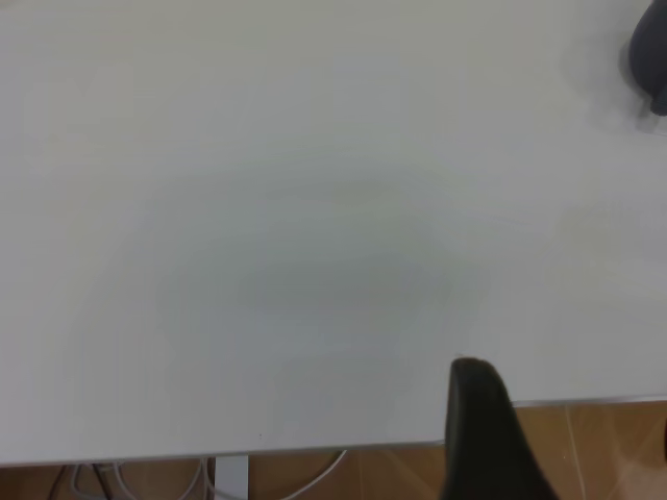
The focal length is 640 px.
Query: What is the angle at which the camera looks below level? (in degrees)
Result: 63
